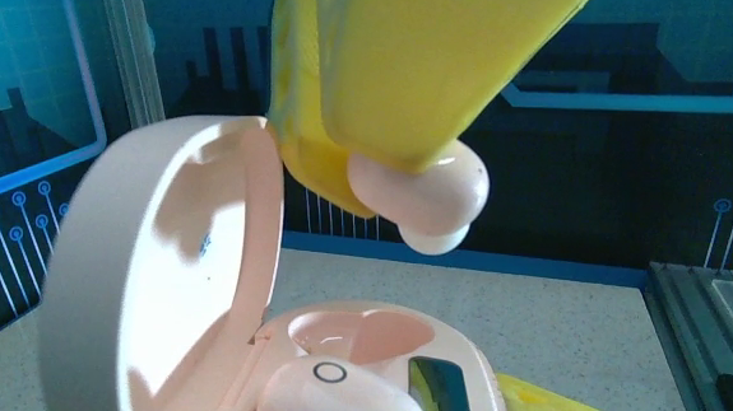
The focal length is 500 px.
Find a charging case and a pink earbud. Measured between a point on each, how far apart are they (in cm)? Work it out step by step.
Charging case: at (159, 350), depth ≈ 6.8 cm
Pink earbud: at (435, 204), depth ≈ 6.9 cm
Difference across the image ≈ 4.3 cm
Depth difference = 6.9 - 6.8 = 0.1 cm
Straight-line distance = √(difference across the image² + depth difference²) = √(4.3² + 0.1²) = 4.3 cm
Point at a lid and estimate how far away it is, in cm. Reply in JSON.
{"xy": [203, 285], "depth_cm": 8.1}
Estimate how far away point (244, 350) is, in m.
0.080
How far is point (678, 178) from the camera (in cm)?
58.0
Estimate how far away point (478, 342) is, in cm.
50.6
